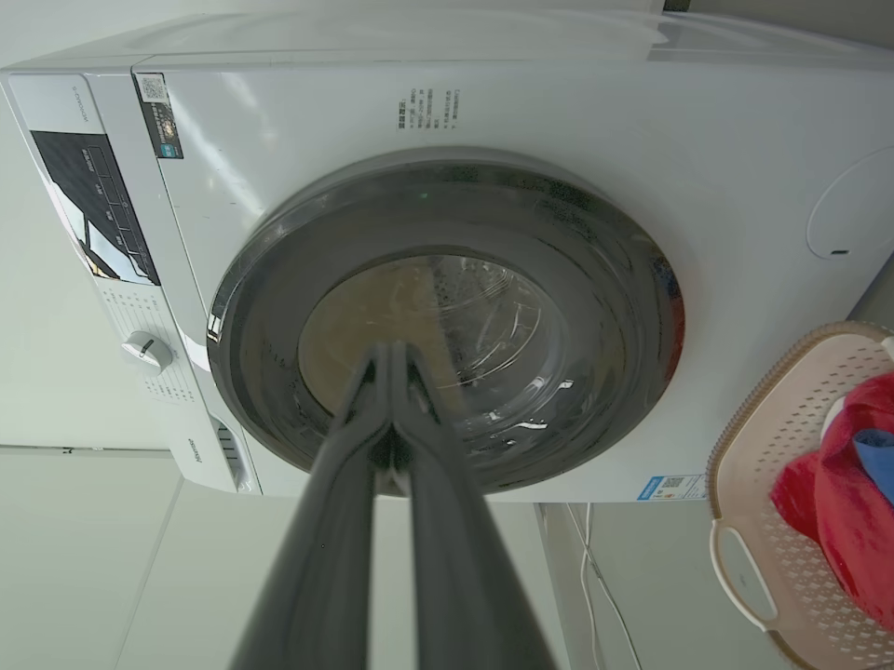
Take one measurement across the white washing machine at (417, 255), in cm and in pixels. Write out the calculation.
Actual size ~ 81.2 cm
Endpoints: (80, 255), (888, 255)
Apparent size = 888 - 80 = 808 px
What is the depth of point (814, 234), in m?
0.424
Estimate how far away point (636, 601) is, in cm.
100.8
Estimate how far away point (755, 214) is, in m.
0.411
